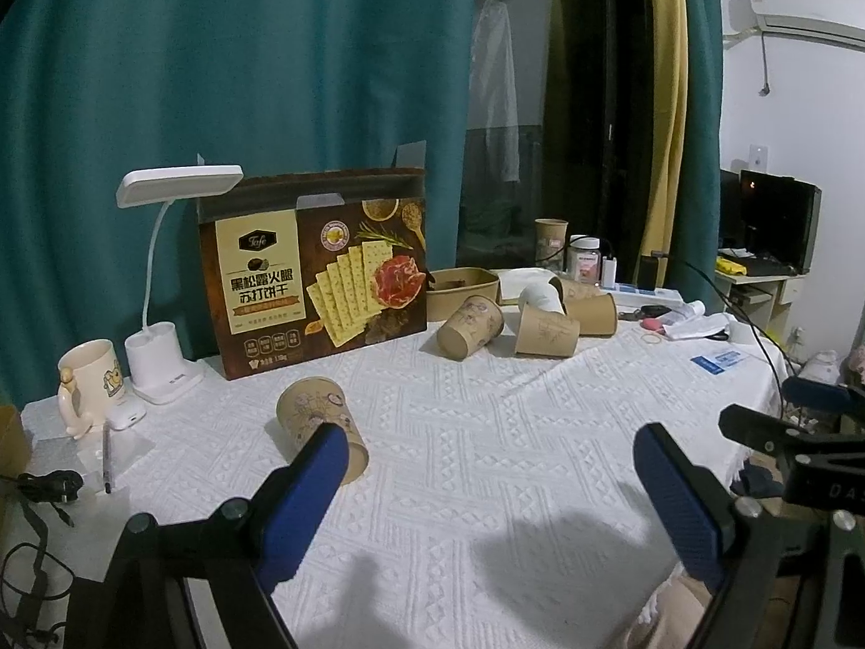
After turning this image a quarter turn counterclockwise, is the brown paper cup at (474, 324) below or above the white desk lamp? above
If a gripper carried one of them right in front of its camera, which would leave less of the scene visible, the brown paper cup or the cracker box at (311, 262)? the cracker box
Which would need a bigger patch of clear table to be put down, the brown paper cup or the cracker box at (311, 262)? the cracker box
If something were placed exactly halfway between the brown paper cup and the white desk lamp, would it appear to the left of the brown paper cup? yes
